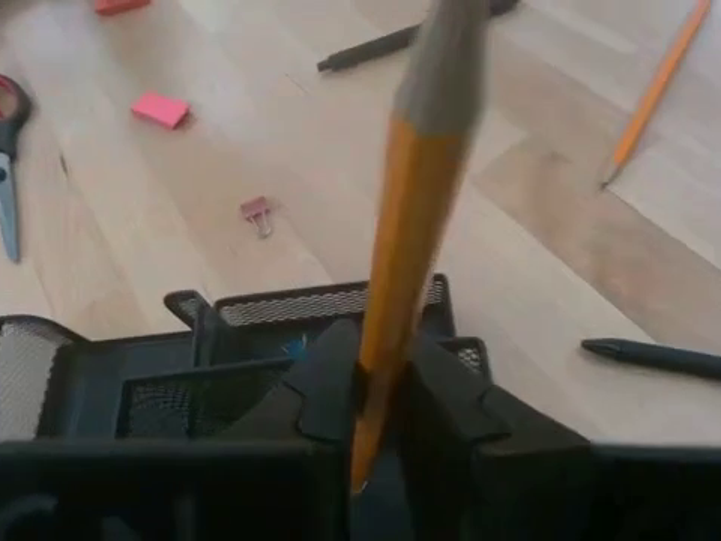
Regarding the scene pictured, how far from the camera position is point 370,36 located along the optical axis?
1.125 feet

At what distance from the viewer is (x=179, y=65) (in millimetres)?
360

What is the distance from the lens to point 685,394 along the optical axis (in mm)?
207

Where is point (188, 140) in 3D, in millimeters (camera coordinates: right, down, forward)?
(-117, -88, 321)

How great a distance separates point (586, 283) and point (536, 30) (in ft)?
0.598

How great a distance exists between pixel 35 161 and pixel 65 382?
18.8 centimetres

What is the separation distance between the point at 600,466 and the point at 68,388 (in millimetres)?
266

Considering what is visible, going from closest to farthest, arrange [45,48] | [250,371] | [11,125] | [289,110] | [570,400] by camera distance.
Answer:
[250,371] < [570,400] < [289,110] < [11,125] < [45,48]

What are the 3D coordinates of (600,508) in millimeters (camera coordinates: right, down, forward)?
(18, 18, 38)

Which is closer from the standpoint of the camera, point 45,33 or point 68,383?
point 68,383

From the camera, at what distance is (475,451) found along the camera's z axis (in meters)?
0.060

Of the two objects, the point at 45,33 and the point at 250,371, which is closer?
the point at 250,371

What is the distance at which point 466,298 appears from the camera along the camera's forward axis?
240mm

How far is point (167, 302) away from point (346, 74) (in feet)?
0.666

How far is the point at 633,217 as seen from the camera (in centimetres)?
24.9

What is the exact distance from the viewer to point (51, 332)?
0.225 metres

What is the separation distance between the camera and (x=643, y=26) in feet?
1.014

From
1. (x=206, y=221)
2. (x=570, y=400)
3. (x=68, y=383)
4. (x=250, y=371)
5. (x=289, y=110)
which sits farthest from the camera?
(x=289, y=110)

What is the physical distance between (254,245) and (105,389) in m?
0.108

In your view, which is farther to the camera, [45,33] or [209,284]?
[45,33]

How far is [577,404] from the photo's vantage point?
21.1 cm

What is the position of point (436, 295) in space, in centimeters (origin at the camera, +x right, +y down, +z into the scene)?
(3.2, 1.1, 21.3)

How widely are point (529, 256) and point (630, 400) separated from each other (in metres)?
0.077
